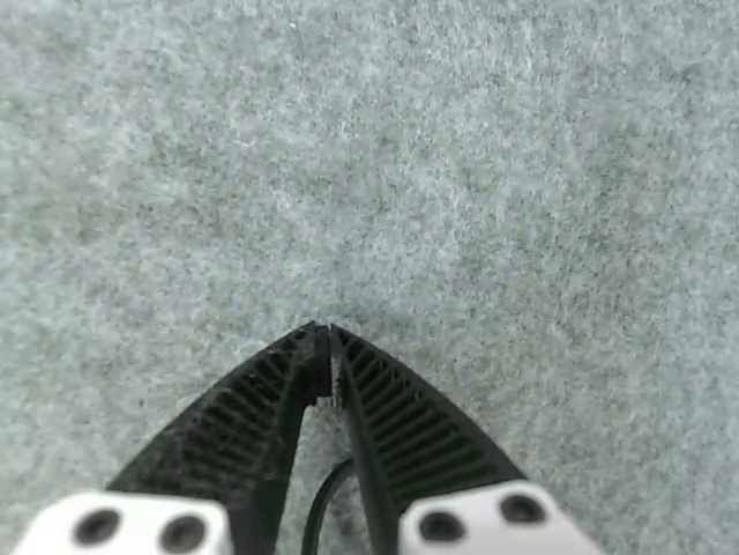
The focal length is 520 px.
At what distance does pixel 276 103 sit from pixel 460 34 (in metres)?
0.054

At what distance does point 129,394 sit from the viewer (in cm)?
12.9

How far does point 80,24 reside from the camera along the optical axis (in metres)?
0.134

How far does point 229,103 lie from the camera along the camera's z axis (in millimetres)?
136

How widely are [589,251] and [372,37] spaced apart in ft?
0.271

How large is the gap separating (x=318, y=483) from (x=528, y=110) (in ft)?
0.370

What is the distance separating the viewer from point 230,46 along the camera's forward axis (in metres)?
0.137

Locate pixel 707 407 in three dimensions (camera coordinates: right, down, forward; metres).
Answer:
(0.095, 0.038, 0.145)

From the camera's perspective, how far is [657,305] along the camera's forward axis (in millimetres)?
145

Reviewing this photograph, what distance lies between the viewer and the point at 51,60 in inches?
5.22

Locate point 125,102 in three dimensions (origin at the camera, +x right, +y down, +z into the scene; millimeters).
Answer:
(-60, -43, 134)

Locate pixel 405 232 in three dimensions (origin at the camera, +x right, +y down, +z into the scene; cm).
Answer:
(1.2, -1.0, 13.9)

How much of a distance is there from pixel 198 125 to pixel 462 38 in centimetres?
7.5

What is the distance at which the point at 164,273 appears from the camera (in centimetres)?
13.1

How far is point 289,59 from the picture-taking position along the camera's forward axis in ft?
0.455

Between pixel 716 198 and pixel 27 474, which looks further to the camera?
pixel 716 198

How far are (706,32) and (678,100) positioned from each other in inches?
0.86

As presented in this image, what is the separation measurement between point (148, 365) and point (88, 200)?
44 mm

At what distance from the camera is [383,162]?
140 millimetres
